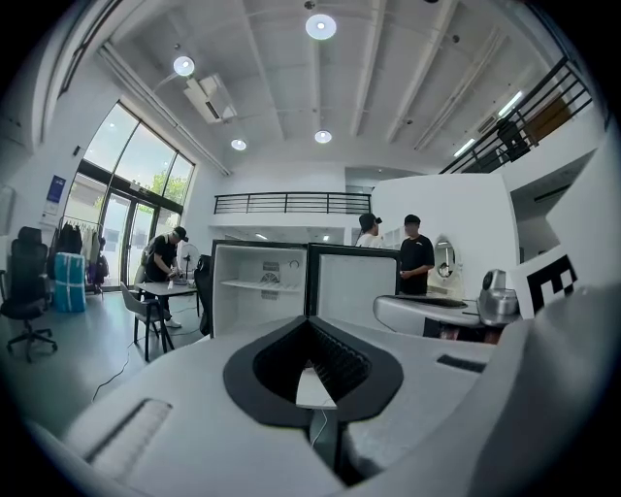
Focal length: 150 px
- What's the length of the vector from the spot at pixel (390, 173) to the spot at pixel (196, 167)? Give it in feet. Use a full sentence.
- The 3D distance between the spot at pixel (390, 173) and the spot at pixel (196, 167) comes to 21.9 ft.
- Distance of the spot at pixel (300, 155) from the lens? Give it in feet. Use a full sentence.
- The z-distance from the camera to the spot at pixel (300, 155) is 15.7 ft.
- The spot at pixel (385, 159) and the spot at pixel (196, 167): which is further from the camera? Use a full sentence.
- Looking at the spot at pixel (385, 159) and the spot at pixel (196, 167), the one further back is the spot at pixel (385, 159).
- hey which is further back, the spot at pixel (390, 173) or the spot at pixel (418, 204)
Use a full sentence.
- Checking the spot at pixel (390, 173) against the spot at pixel (418, 204), the farther from the camera turns out to be the spot at pixel (390, 173).
